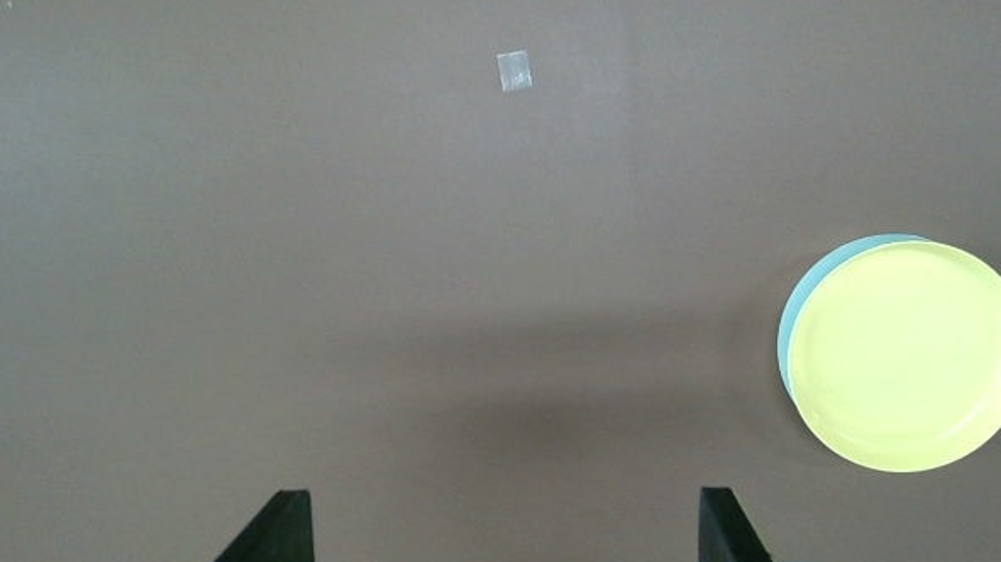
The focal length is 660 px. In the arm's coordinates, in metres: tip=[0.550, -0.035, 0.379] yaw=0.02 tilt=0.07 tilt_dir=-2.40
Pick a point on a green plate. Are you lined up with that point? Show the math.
Green plate: pixel (800, 324)
Going straight down, the gripper lands at: (560, 268)
Offset right in the picture: about 0.190 m
Offset up in the picture: about -0.044 m
Picture right, in the arm's axes = (cos(yaw), sin(yaw)) = (cos(0.02), sin(0.02)) = (1.000, 0.020)
Picture up, in the arm's axes = (-sin(yaw), cos(yaw)) = (-0.020, 1.000)
Move = offset right * picture right + offset up * picture up = 0.190 * (1.000, 0.020) + (-0.044) * (-0.020, 1.000) = (0.191, -0.040) m
Target = tip + move = (0.550, -0.035) + (0.191, -0.040) = (0.741, -0.075) m
Length of the move = sqrt(0.191^2 + (-0.040)^2) = 0.195 m
Lined up (within 0.02 m)? 0.195 >= 0.02, so no
